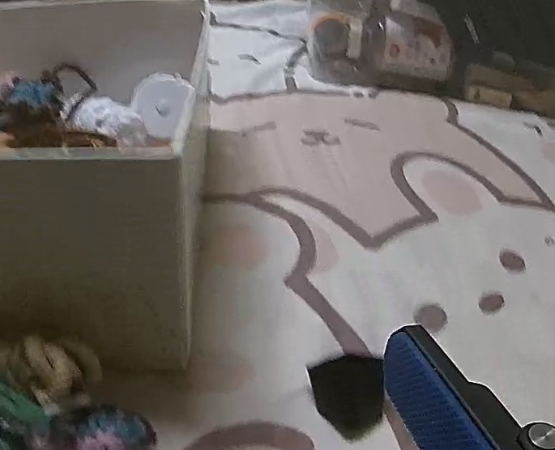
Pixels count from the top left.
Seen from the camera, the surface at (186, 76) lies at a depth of 39 centimeters.
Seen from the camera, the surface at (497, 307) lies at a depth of 27 centimeters.
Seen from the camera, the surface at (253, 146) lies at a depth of 40 centimeters.
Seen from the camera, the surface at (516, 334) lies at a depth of 25 centimeters.
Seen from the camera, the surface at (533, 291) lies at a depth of 28 centimeters.
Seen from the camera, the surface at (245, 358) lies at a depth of 24 centimeters.
